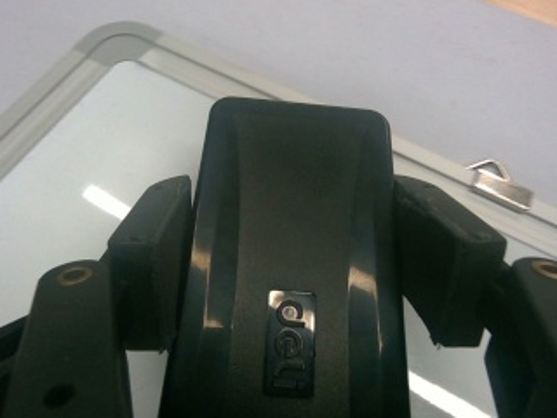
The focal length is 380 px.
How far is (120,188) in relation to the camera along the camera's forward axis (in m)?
0.124

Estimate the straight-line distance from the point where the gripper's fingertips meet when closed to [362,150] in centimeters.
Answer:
3.4

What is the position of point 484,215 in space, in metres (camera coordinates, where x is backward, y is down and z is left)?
(-0.126, 0.002, -0.067)

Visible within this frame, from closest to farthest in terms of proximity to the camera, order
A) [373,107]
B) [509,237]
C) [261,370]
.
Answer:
[261,370]
[509,237]
[373,107]

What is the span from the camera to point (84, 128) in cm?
13.3

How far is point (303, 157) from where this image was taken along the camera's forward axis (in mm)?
90

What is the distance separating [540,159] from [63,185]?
0.178 metres

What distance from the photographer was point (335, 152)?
91mm

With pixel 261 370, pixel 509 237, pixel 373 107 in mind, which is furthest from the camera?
pixel 373 107

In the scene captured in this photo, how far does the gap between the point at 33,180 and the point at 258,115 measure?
0.274 feet

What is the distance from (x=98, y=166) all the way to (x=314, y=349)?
0.097 m

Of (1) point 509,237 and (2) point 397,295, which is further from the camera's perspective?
(1) point 509,237

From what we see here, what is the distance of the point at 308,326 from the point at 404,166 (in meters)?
0.078

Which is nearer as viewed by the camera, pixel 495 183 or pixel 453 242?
pixel 453 242

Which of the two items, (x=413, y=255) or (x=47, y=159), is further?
(x=47, y=159)

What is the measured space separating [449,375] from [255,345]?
66mm

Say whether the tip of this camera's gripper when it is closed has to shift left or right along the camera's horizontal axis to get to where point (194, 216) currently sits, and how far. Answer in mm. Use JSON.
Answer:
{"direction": "left", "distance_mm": 23}

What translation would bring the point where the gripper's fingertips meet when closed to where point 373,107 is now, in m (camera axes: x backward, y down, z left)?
(-0.045, -0.049, -0.035)

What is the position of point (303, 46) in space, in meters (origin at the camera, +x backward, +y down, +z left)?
(-0.170, -0.073, -0.011)

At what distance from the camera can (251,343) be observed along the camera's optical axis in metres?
0.073

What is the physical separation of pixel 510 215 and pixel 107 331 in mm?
126

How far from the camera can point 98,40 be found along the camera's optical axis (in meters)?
0.145

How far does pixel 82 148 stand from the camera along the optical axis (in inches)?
5.11

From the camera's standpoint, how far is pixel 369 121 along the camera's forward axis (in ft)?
0.312

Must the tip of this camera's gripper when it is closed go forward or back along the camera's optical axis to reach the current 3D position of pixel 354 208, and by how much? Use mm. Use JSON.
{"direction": "back", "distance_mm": 26}

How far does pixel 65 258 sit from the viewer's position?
0.114m

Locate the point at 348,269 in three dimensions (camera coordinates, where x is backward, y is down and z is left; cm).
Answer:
(-8.1, 1.3, -1.5)
